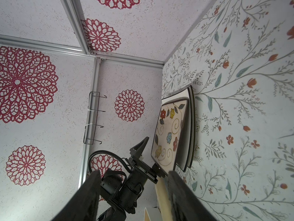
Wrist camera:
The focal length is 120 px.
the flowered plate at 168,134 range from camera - 43.1 cm.
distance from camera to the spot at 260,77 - 22.2 cm.
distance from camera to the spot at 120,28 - 48.7 cm.
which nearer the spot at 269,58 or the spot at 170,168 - The spot at 269,58.
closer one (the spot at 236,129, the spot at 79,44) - The spot at 236,129.
